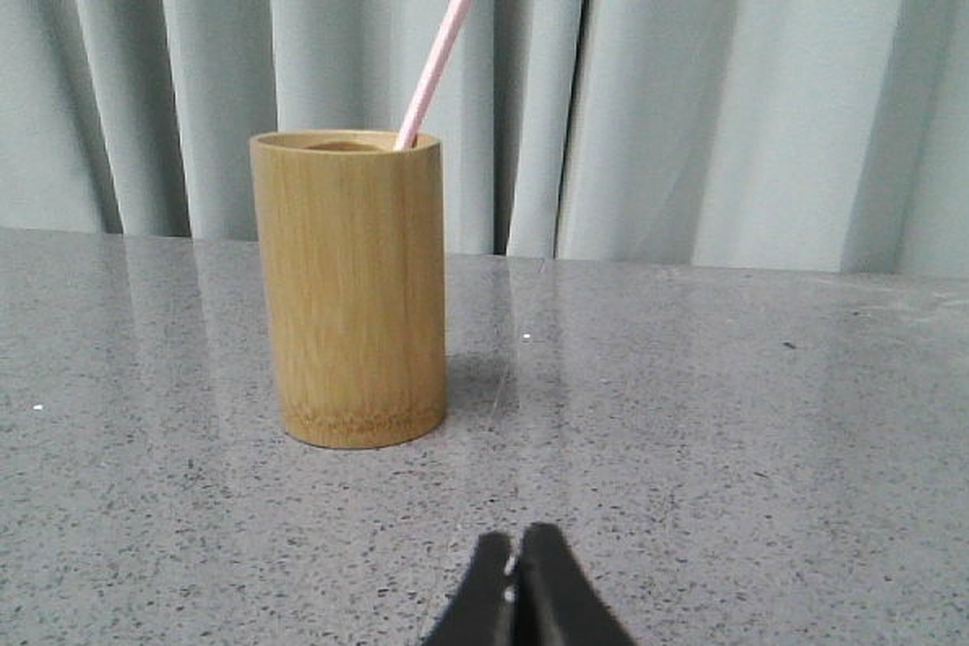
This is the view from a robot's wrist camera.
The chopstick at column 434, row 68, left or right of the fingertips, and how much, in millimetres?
Around 41 mm to the left.
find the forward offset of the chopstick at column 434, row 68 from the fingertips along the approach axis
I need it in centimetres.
Around 28.9 cm forward.
